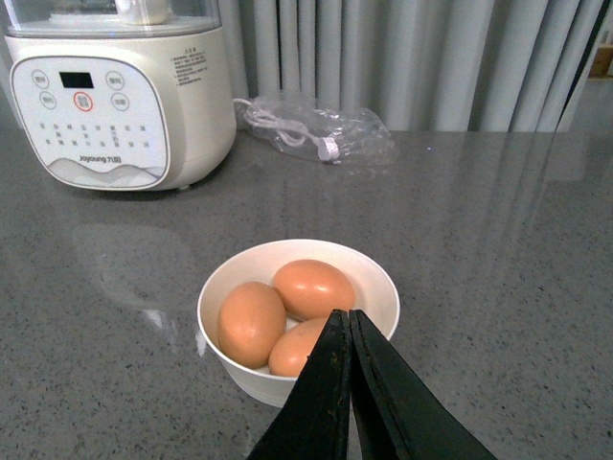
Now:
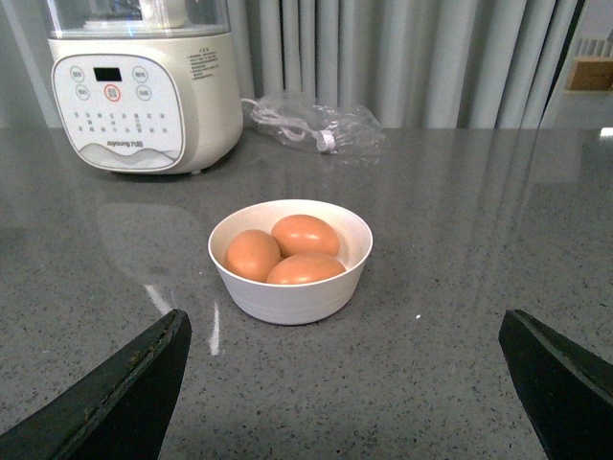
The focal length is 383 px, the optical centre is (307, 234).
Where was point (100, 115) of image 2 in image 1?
[70, 126]
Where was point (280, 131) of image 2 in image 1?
[277, 137]
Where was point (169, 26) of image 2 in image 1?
[148, 22]
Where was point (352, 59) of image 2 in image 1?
[357, 55]
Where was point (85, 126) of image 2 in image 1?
[53, 138]
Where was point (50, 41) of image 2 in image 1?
[7, 39]
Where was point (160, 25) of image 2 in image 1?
[138, 21]
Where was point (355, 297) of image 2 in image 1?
hidden
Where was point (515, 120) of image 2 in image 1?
[532, 121]
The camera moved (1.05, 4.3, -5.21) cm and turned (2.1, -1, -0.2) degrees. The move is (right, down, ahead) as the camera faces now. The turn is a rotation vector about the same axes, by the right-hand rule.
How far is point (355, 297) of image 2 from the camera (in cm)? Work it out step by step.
Match in image 1: hidden, so can't triangulate
Depth by eye ≈ 28.7 cm
